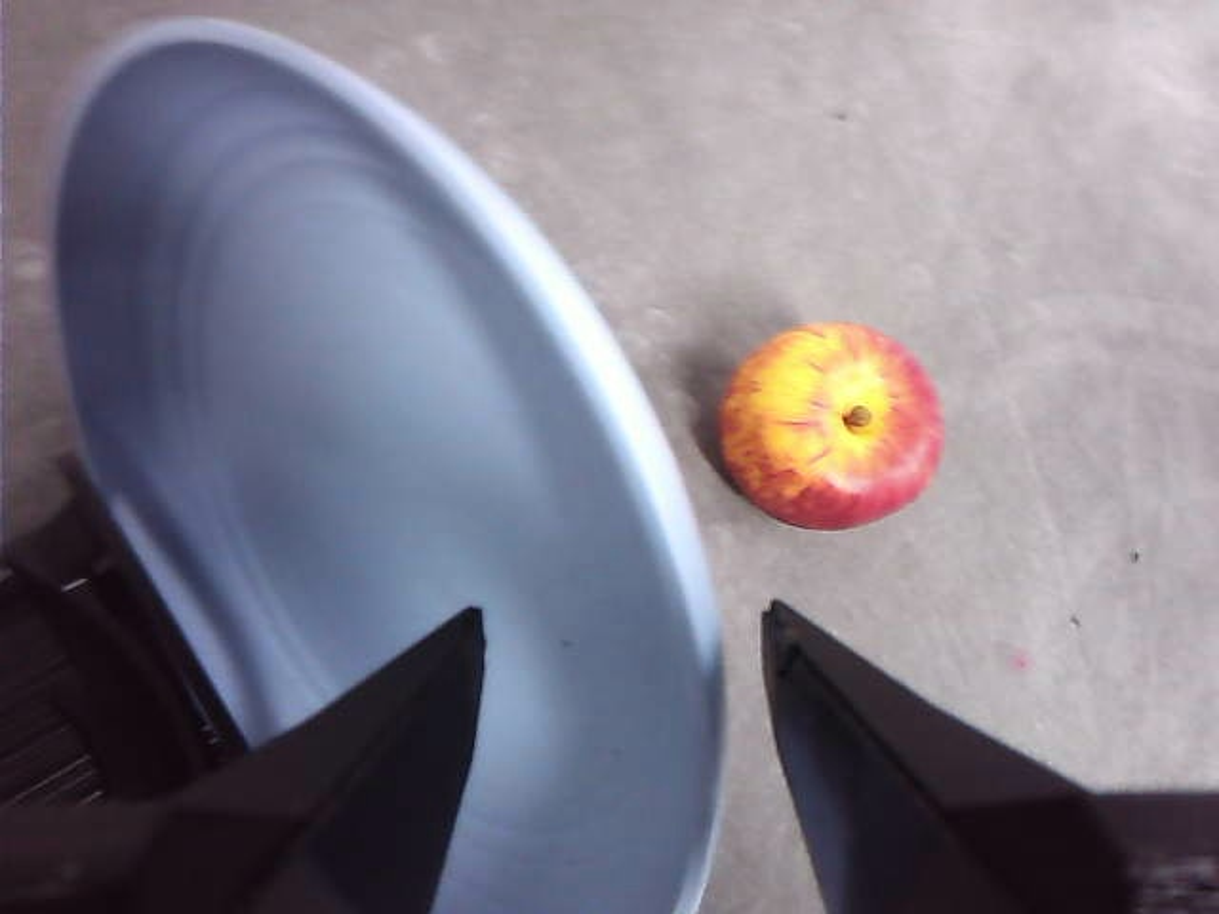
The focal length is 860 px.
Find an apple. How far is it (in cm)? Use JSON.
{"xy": [831, 427], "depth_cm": 28.5}
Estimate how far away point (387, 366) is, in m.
0.168
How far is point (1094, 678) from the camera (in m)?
0.375
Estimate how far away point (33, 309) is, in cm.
28.1
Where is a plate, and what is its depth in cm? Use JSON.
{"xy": [366, 419], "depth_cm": 17.7}
